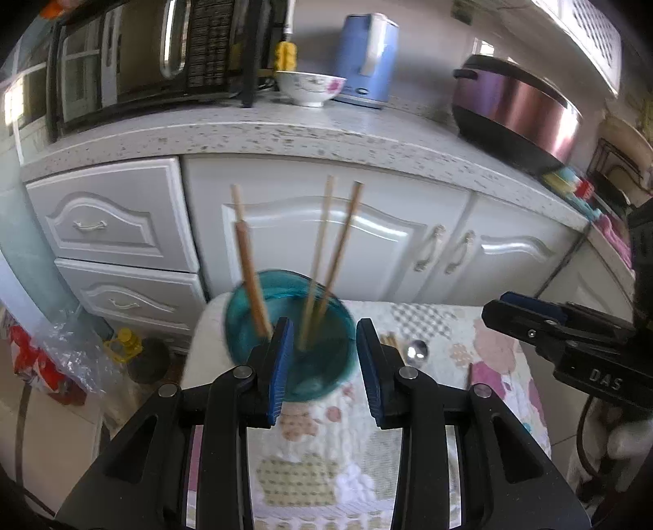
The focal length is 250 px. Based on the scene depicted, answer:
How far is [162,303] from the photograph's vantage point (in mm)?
455

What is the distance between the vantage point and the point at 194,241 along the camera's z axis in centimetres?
39.3

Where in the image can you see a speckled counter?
[327, 131]

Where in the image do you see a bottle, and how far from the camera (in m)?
(123, 347), 0.432 m

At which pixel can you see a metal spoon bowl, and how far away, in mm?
(417,351), 338 mm

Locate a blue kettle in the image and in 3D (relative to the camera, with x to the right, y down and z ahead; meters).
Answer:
[367, 61], at (0.092, -0.416, 0.380)

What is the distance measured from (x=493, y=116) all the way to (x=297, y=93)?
0.403 metres

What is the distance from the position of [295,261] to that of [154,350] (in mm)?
464

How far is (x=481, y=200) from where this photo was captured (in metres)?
0.347

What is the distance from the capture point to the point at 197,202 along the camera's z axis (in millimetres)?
341

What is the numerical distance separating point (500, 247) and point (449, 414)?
1.623 ft

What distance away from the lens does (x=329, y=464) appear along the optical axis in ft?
0.736

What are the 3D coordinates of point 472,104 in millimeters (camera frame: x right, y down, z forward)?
(338, -366, 404)

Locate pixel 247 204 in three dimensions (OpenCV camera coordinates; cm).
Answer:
(-11.2, -9.1, 35.3)

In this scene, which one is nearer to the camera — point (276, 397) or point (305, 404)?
point (276, 397)

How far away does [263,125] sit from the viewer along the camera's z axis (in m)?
0.253

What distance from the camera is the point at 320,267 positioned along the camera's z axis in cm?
44.1

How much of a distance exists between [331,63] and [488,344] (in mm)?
783

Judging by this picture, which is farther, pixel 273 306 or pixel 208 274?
pixel 208 274

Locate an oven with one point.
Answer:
(163, 53)

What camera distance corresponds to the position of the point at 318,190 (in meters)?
0.339

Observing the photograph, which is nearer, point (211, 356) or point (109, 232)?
point (211, 356)

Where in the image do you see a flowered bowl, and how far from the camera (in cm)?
(310, 88), 33.2 cm
